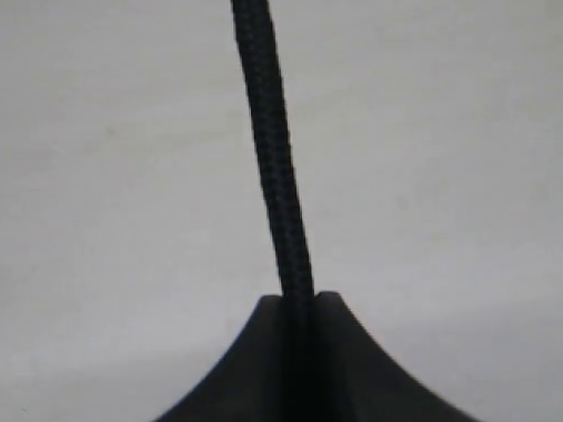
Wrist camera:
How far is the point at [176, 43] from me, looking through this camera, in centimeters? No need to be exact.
30 cm.
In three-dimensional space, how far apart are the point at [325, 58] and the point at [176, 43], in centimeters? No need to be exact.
8 cm.
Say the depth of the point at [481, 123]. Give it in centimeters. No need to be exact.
29 cm.
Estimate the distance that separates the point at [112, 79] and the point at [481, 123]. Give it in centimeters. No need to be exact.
20 cm.
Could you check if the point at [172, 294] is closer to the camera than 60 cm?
Yes.
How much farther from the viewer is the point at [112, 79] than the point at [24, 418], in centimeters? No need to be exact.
5 cm.
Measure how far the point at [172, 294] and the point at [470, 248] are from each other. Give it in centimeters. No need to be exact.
15 cm.
